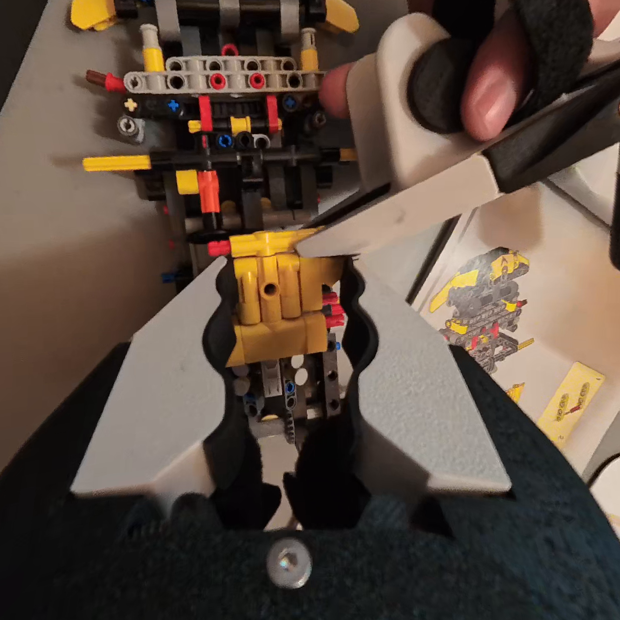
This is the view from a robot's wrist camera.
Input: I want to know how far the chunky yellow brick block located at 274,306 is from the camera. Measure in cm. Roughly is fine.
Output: Estimated at 14 cm.
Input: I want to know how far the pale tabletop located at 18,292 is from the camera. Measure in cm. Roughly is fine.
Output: Estimated at 17 cm.
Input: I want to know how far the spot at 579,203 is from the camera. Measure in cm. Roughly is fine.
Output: Estimated at 23 cm.
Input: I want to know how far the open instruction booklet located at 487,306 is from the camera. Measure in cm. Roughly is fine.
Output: Estimated at 23 cm.
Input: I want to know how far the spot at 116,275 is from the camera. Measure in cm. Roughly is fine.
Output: Estimated at 18 cm.
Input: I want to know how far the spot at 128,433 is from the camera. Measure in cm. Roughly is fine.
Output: Estimated at 7 cm.
